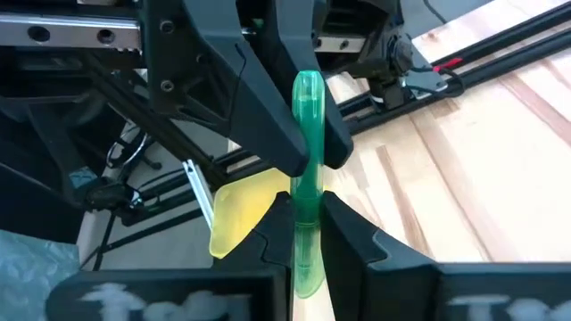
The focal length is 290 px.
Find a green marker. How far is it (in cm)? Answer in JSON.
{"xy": [308, 108], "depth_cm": 9.3}
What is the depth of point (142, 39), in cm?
11.2
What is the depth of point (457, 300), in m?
0.04
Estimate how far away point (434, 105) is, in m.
0.48
